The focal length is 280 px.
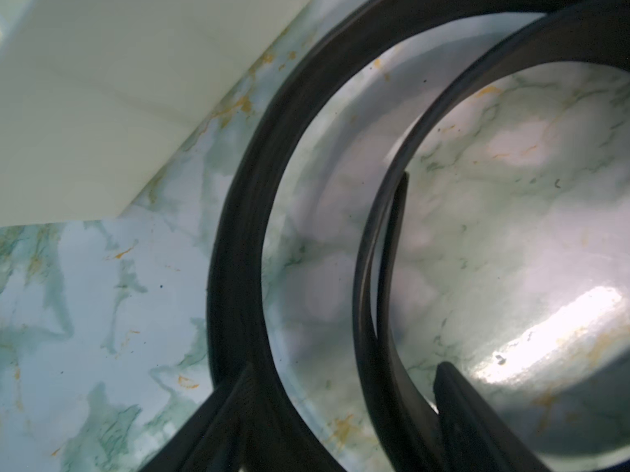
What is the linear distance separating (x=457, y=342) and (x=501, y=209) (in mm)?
54

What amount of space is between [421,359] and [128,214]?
0.522ft

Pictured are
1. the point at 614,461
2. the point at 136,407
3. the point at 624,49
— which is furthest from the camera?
the point at 136,407

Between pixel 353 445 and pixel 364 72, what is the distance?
0.16 metres

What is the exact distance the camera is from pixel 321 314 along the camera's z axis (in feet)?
0.42

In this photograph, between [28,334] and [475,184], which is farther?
[28,334]

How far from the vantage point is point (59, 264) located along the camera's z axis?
167mm

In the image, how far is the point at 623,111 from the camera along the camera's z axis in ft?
0.29

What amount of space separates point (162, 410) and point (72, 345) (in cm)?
6.4

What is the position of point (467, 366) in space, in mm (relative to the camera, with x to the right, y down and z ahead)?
(64, 51, 113)

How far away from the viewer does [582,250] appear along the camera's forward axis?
98 mm

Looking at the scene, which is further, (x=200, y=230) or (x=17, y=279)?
(x=17, y=279)

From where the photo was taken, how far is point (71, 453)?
178mm

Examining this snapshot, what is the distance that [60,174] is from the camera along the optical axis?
10.8cm

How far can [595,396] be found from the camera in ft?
0.33

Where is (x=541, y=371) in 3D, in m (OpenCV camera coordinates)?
(0.091, 0.051, 0.106)

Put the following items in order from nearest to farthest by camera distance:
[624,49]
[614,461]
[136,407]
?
[624,49] < [614,461] < [136,407]

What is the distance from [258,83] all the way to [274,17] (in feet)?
0.08

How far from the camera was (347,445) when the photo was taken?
0.13m

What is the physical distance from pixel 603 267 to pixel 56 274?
0.26 m

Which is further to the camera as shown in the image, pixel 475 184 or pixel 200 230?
pixel 200 230

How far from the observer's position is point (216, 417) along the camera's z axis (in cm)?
7.9

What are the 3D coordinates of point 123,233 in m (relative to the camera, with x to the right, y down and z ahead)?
(-0.100, -0.002, 0.154)
